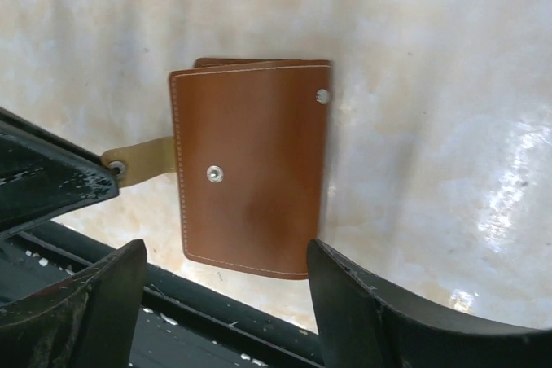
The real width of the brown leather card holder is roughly 8 cm.
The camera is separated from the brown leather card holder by 16 cm.
